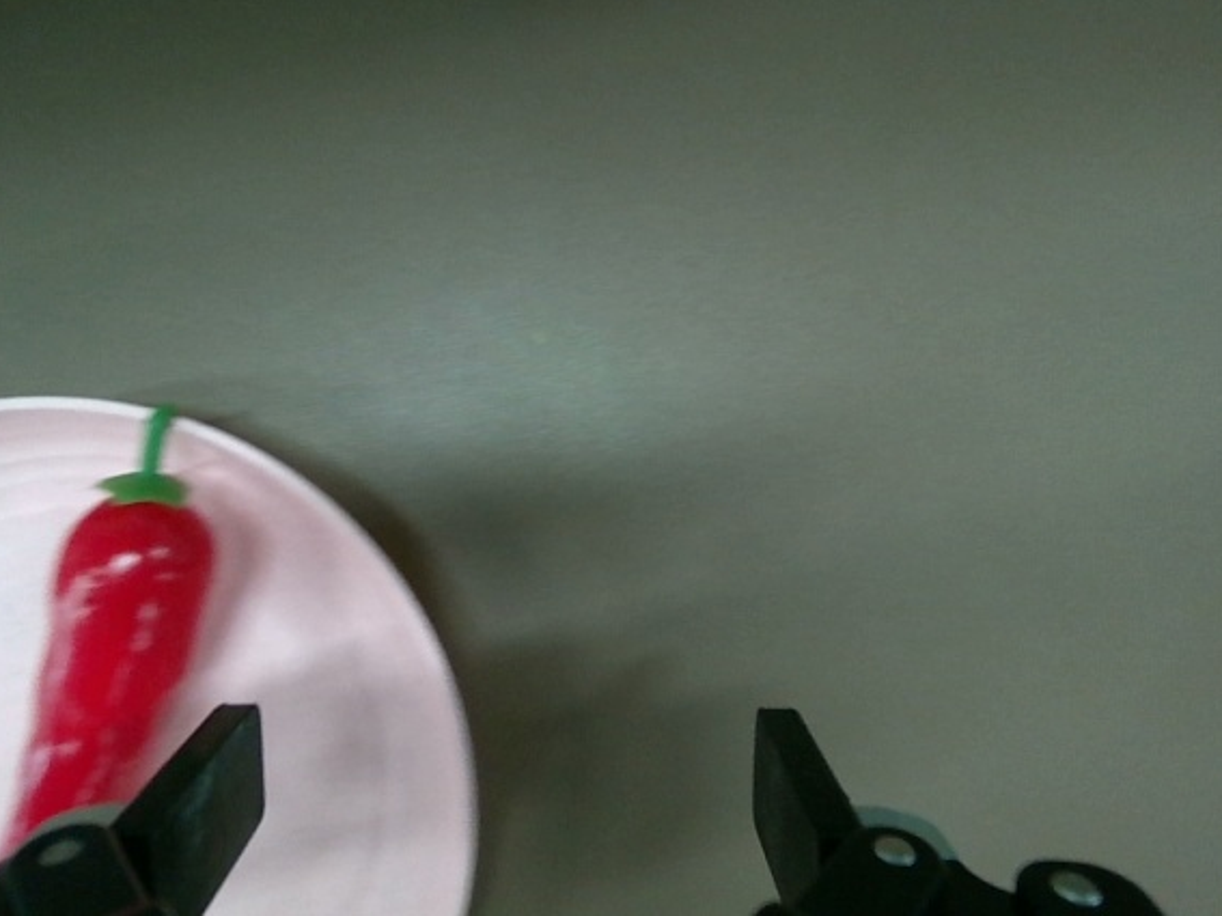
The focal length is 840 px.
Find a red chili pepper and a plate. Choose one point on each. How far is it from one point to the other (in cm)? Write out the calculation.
Red chili pepper: pixel (134, 572), depth ≈ 18.4 cm
Plate: pixel (322, 636), depth ≈ 21.1 cm
Difference in the image plane ≈ 4.0 cm
Depth difference = 21.1 − 18.4 = 2.7 cm
Distance = √(difference in the image plane² + depth difference²) = √(4.0² + 2.7²) = 4.8 cm
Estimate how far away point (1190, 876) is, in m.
0.234
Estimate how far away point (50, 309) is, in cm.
21.8
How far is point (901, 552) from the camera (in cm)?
23.2
